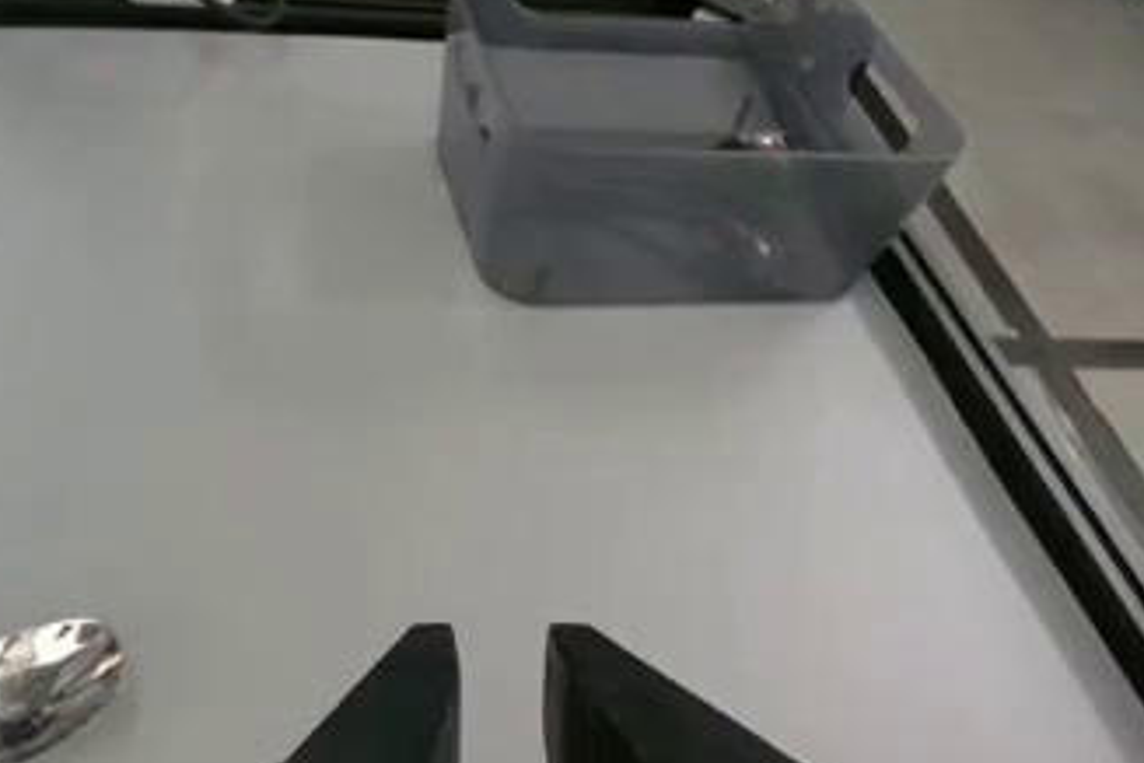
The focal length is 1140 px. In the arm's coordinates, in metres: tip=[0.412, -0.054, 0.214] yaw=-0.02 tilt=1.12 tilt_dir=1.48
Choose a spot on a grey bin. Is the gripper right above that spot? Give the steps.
Grey bin: pixel (676, 169)
Going straight down, the gripper lands: below the image
Gap right in the image ≈ 0.105 m
Gap up in the image ≈ 0.315 m
Image right, in the arm's axes = (cos(yaw), sin(yaw)) = (cos(-0.02), sin(-0.02)) = (1.000, -0.020)
Image up, in the arm's axes = (-sin(yaw), cos(yaw)) = (0.020, 1.000)
Move = gap right · image right + gap up · image up = 0.105 · (1.000, -0.020) + 0.315 · (0.020, 1.000) = (0.111, 0.313) m
Target = tip + move = (0.412, -0.054) + (0.111, 0.313) = (0.523, 0.259) m
Length of the move = √(0.111² + 0.313²) = 0.332 m
Lined up (within 0.02 m)? 0.332 ≥ 0.02, so no
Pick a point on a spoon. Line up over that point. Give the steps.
Spoon: pixel (22, 687)
Going straight down, the gripper lands: below the image
Gap right in the image ≈ -0.094 m
Gap up in the image ≈ 0.108 m
Image right, in the arm's axes = (cos(yaw), sin(yaw)) = (cos(-0.02), sin(-0.02)) = (1.000, -0.020)
Image up, in the arm's axes = (-sin(yaw), cos(yaw)) = (0.020, 1.000)
Move = gap right · image right + gap up · image up = -0.094 · (1.000, -0.020) + 0.108 · (0.020, 1.000) = (-0.092, 0.110) m
Target = tip + move = (0.412, -0.054) + (-0.092, 0.110) = (0.320, 0.056) m
Length of the move = √((-0.092)² + 0.110²) = 0.143 m
Lined up before moving (within 0.02 m)? 0.143 ≥ 0.02, so no
